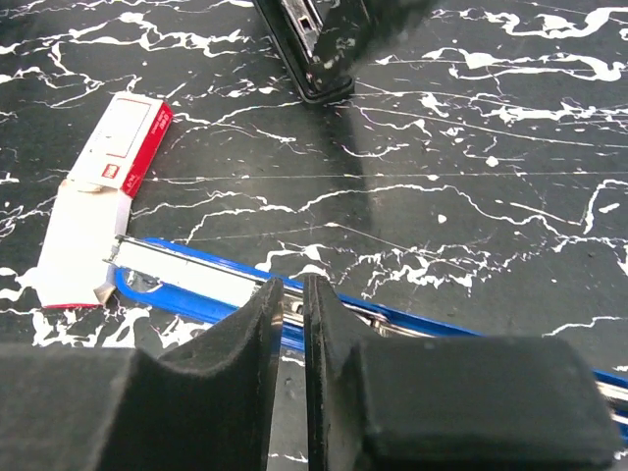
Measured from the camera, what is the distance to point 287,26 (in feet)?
0.78

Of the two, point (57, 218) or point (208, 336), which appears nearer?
point (208, 336)

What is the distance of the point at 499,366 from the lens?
37 millimetres

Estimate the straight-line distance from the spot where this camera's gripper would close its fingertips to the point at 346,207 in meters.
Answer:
0.09

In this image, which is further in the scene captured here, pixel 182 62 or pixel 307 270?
pixel 182 62

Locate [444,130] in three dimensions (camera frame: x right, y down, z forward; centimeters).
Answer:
(8.0, -6.7, 23.7)

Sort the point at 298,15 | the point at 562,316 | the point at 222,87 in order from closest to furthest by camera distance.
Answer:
the point at 562,316
the point at 298,15
the point at 222,87

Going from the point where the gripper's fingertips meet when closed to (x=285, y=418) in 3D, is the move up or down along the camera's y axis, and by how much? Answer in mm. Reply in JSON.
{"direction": "down", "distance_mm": 69}

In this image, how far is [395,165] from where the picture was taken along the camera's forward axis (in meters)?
0.23

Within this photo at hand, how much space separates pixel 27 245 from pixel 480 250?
0.27m

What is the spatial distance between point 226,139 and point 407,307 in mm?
155

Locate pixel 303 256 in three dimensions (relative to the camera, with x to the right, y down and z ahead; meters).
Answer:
(-0.006, 0.010, 0.214)

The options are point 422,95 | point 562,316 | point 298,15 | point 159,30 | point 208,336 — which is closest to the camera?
point 208,336

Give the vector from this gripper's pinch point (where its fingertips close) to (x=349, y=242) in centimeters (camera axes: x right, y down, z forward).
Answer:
(2.8, -1.5, 6.5)

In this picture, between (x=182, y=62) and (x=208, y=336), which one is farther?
(x=182, y=62)

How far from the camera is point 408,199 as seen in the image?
0.726 ft

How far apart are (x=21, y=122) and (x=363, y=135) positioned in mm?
249

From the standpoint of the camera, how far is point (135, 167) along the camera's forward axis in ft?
0.78

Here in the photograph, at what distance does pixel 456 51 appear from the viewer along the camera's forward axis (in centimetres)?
26.1

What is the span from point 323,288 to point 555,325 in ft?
0.43

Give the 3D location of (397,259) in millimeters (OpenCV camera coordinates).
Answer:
(45, 11, 208)

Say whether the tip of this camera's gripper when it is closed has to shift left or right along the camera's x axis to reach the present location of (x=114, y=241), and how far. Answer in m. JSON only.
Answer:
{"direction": "left", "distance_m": 0.093}

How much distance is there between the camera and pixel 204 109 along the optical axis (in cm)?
26.4

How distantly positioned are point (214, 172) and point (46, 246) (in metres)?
0.11

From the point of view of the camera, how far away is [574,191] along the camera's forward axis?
0.21 metres

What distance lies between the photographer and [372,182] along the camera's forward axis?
228 millimetres

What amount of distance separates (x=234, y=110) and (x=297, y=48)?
5.9 centimetres
